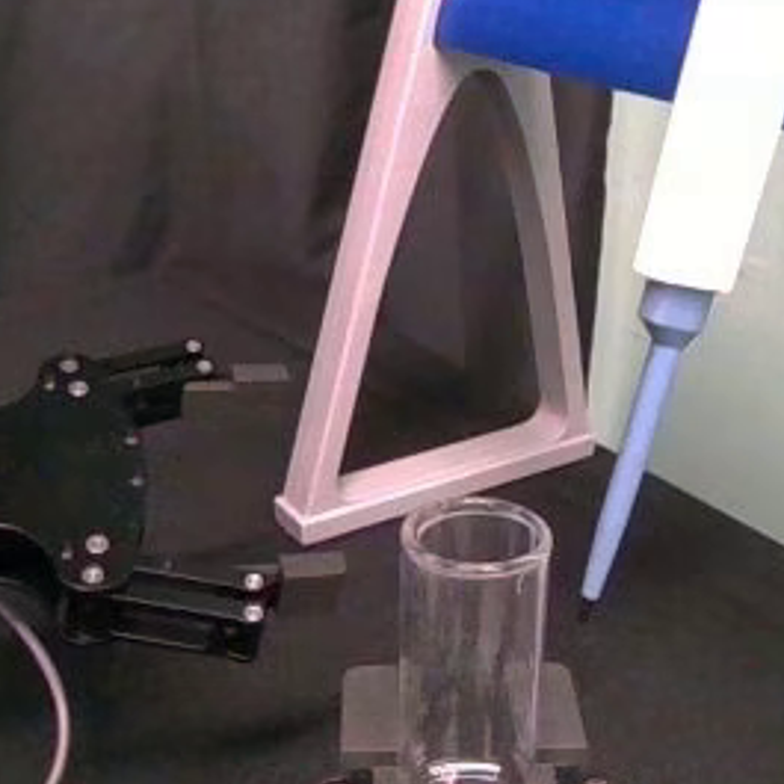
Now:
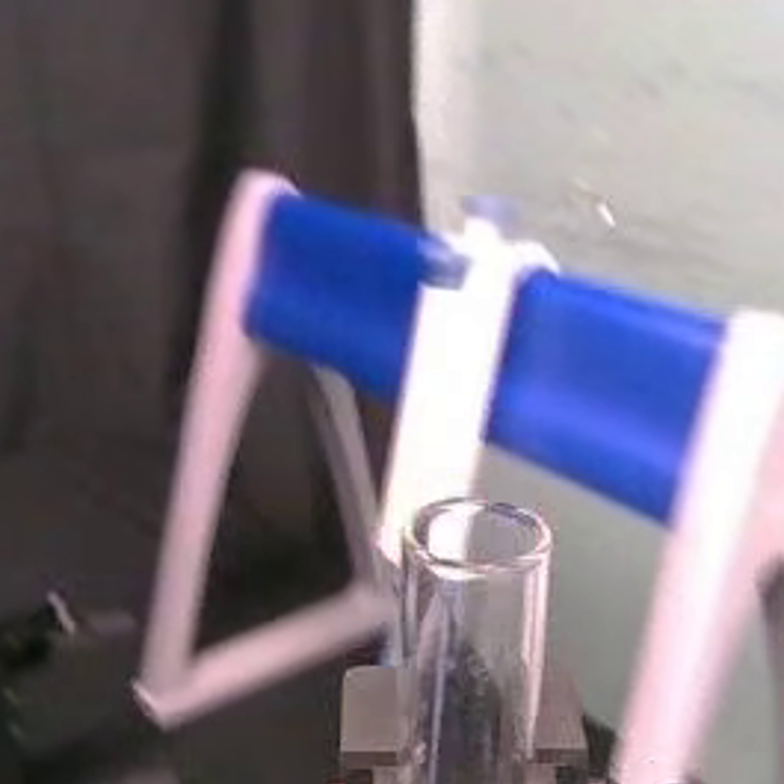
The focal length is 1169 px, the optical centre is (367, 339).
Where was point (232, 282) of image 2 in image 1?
out of view
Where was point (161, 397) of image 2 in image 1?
[306, 224]
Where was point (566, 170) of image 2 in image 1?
out of view
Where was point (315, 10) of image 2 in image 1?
out of view
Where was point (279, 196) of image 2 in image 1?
out of view
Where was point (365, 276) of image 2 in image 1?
out of view
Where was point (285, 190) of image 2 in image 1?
out of view
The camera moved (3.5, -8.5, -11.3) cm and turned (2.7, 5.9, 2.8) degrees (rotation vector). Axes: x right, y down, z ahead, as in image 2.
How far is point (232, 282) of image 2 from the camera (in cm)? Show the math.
Same point in image 1: out of view, so can't triangulate
Estimated depth ≈ 55.8 cm
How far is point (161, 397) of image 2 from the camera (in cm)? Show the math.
Same point in image 1: (306, 224)
Lens distortion: small
Corrected for the turn = (306, 224) rotated by (-2.7, -5.9, -2.8) degrees = (180, 285)
Parallax in y = 285 - 397 = -112 px
Pixels from centre = 285 - 339 = -54 px
Depth = (focal length × move down - pixels from centre × move ahead) / parallax = (1169 × (-8.5) - (-54) × (-11.3)) / (-112) = (-9936.5 - 610.2) / (-112) = -10546.7 / (-112) = 94.2 cm
